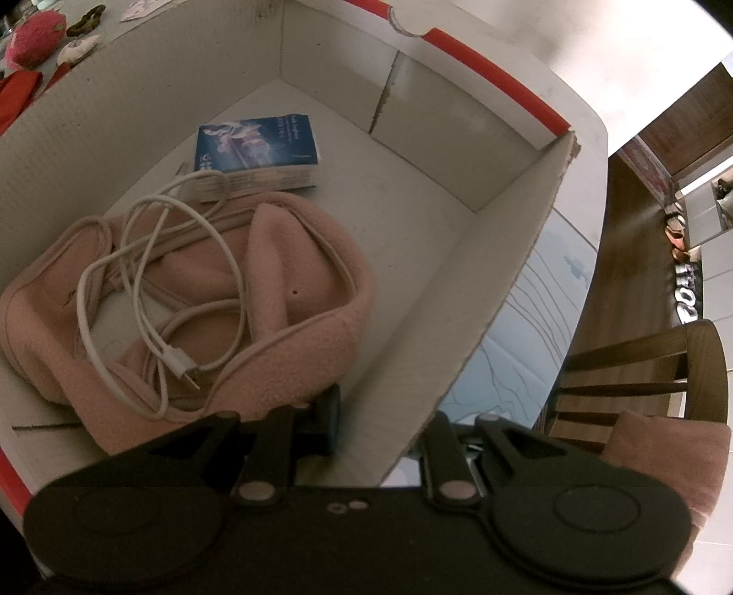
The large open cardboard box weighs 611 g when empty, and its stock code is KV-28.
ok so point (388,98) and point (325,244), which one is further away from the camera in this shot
Point (388,98).
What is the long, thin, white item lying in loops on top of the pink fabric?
A white cable
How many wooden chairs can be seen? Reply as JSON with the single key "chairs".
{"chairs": 1}
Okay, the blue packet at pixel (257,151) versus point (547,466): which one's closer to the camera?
Point (547,466).
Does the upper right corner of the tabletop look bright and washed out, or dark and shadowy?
Bright and washed out
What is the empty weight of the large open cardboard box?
The large open cardboard box weighs 611 g when empty.
